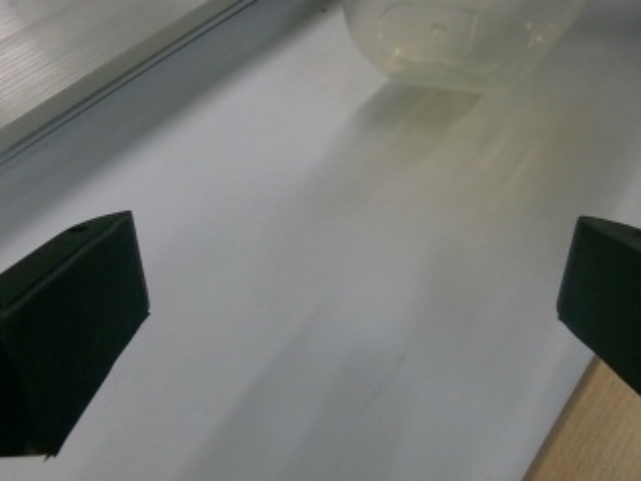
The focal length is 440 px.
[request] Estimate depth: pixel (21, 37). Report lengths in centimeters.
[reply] 23.1 centimeters.
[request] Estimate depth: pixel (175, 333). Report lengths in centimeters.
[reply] 14.9 centimeters.
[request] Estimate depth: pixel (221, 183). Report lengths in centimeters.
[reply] 18.5 centimeters.
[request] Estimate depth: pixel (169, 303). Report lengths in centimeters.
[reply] 15.5 centimeters.
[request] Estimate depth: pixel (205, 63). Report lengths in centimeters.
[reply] 23.3 centimeters.
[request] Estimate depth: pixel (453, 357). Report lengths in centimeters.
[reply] 13.8 centimeters.
